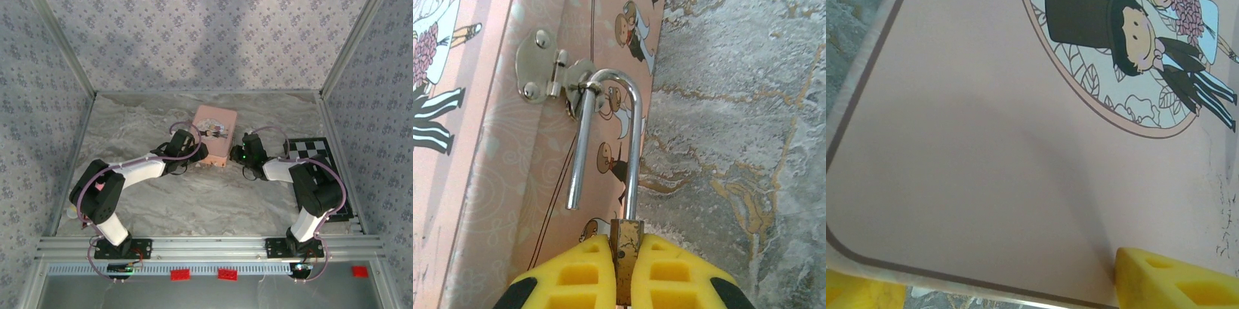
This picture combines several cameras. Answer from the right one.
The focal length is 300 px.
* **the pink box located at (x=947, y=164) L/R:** left
